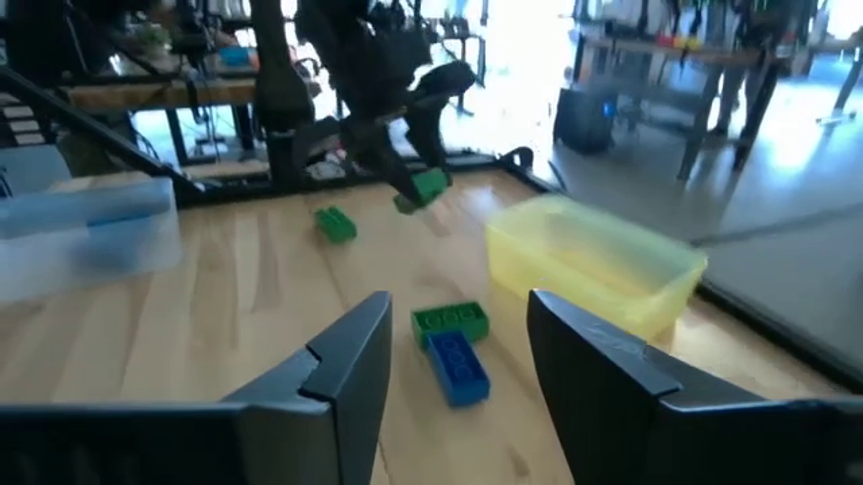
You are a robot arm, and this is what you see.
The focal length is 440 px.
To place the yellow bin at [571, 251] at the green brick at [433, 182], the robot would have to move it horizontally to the left in the image.
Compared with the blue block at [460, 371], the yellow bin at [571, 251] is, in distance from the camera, farther.
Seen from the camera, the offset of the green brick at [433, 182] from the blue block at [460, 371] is 0.02 m left, 0.15 m up and 0.07 m forward.
